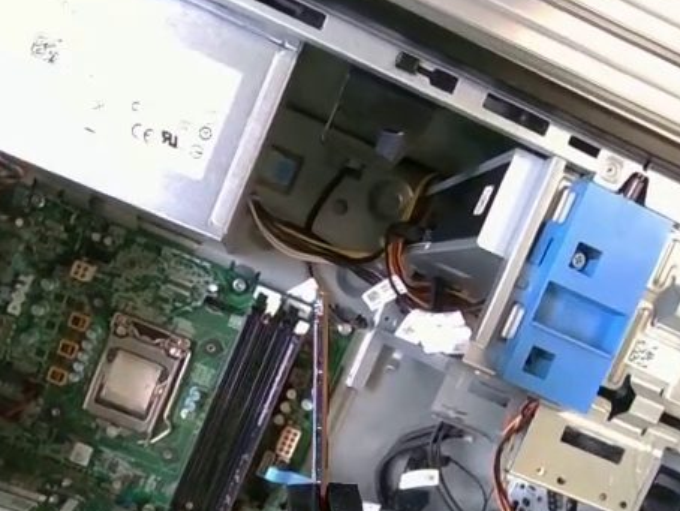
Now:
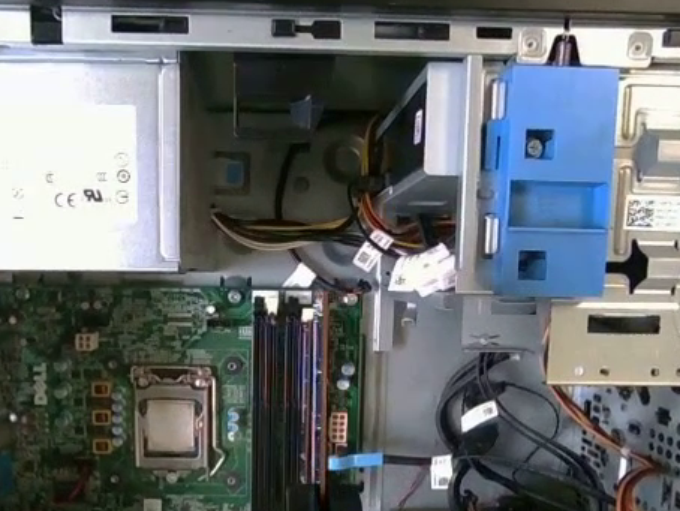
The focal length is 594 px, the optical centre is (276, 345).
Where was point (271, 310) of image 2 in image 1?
[269, 311]
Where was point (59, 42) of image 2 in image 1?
out of view
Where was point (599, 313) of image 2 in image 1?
[576, 427]
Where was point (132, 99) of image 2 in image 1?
[242, 67]
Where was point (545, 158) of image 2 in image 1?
[584, 273]
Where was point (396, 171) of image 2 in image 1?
[439, 231]
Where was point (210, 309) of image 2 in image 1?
[212, 287]
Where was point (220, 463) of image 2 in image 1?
[164, 435]
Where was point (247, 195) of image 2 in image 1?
[287, 196]
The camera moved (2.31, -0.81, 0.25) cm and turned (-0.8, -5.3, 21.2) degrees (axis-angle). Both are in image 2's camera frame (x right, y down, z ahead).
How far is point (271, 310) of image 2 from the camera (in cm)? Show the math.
In image 1: (269, 311)
Lens distortion: small
Without the rotation = (269, 311) rotated by (0.8, 5.3, -21.2) degrees = (309, 298)
Parallax in x = 309 − 271 = 38 px
Pixels from centre = 309 − 276 = 33 px
Depth = (focal length × move right − pixels from centre × move ahead) / parallax = (594 × 2.31 − 33 × 0.25) / 38 = (1372.14 − 8.25) / 38 = 1363.89 / 38 = 35.9 cm
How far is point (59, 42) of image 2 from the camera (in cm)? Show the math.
In image 1: out of view, so can't triangulate
Depth ≈ 20.8 cm
